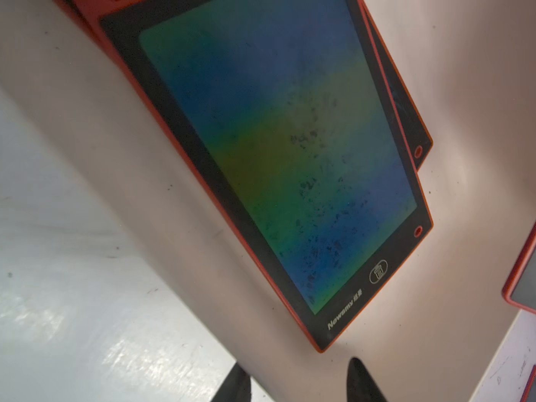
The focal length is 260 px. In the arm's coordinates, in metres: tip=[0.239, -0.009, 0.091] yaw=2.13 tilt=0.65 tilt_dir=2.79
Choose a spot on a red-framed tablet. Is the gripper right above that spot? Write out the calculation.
Red-framed tablet: at (259, 80)
Spot straight below the gripper: (240, 302)
Gap right in the picture: about 0.004 m
Gap up in the picture: about 0.116 m
Picture right, in the arm's axes = (cos(yaw), sin(yaw)) = (cos(2.13), sin(2.13)) = (-0.531, 0.848)
Picture up, in the arm's axes = (-sin(yaw), cos(yaw)) = (-0.848, -0.531)
Move = gap right * picture right + gap up * picture up = 0.004 * (-0.531, 0.848) + 0.116 * (-0.848, -0.531) = (-0.100, -0.058) m
Target = tip + move = (0.239, -0.009) + (-0.100, -0.058) = (0.139, -0.067) m
Length of the move = sqrt((-0.100)^2 + (-0.058)^2) = 0.116 m
Lined up (within 0.02 m)? 0.116 >= 0.02, so no
